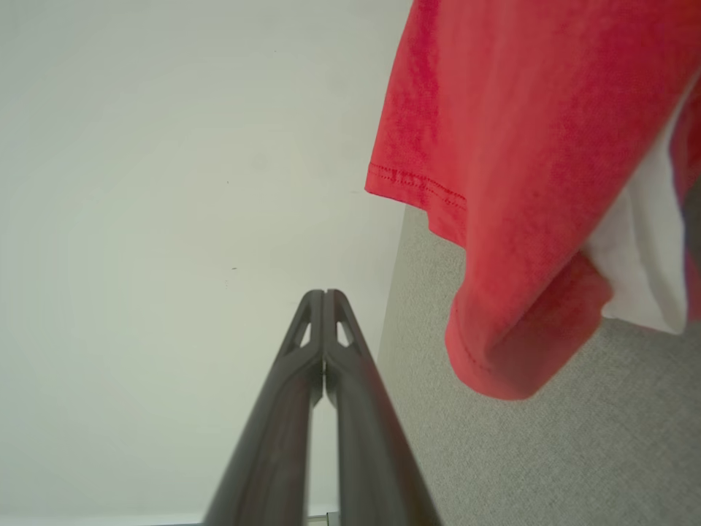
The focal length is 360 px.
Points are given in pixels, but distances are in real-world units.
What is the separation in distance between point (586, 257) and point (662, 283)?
17 millimetres

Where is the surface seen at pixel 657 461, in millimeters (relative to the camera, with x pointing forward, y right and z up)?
(124, 107, -69)

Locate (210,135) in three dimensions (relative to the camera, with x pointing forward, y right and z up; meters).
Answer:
(0.478, -0.189, 0.173)

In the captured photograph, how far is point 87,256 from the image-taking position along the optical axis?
50.5 cm

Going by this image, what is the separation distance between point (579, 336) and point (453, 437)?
0.687 feet

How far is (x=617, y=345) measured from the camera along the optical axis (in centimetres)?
13.9

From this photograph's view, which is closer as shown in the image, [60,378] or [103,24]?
[103,24]

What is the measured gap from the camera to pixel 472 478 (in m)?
0.245

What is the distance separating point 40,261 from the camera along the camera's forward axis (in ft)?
1.619

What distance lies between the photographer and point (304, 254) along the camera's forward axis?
0.553 meters

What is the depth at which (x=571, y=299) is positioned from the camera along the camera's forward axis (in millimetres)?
94

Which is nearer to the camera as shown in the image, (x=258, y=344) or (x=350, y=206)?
(x=350, y=206)

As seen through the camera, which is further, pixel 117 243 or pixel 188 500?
pixel 188 500

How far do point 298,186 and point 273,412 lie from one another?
48.1 cm

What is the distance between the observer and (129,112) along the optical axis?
450 mm

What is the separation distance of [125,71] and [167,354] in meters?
0.422

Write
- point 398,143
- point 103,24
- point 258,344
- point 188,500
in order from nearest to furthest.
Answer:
point 398,143 → point 103,24 → point 258,344 → point 188,500

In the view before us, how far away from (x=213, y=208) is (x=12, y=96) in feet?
0.908

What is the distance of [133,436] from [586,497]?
2.336ft

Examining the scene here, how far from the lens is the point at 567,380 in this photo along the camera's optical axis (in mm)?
163

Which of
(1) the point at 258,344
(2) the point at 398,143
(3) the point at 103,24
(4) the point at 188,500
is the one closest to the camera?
(2) the point at 398,143

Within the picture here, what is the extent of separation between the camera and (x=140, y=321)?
0.554 metres

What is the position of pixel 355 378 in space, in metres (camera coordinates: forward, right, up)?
(0.070, 0.001, -0.022)
